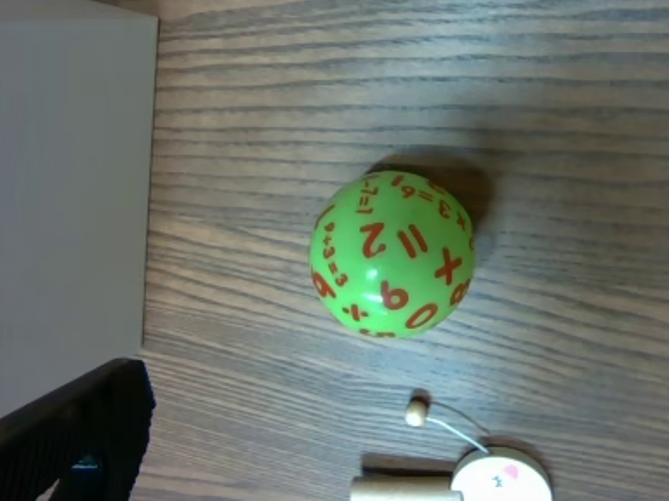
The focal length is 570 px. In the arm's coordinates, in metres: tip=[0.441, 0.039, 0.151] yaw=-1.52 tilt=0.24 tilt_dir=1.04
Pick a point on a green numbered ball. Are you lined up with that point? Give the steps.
Green numbered ball: pixel (393, 225)
Spot straight below the gripper: (485, 161)
Gap right in the picture ≈ -0.027 m
Gap up in the picture ≈ -0.010 m
Picture right, in the arm's axes = (cos(yaw), sin(yaw)) = (cos(-1.52), sin(-1.52)) = (0.051, -0.999)
Picture up, in the arm's axes = (-sin(yaw), cos(yaw)) = (0.999, 0.051)
Move = gap right · picture right + gap up · picture up = -0.027 · (0.051, -0.999) + (-0.010) · (0.999, 0.051) = (-0.011, 0.026) m
New position = tip + move = (0.441, 0.039) + (-0.011, 0.026) = (0.430, 0.065) m
Length of the move = √((-0.011)² + 0.026²) = 0.028 m
Lined up (within 0.02 m)? 0.028 ≥ 0.02, so no
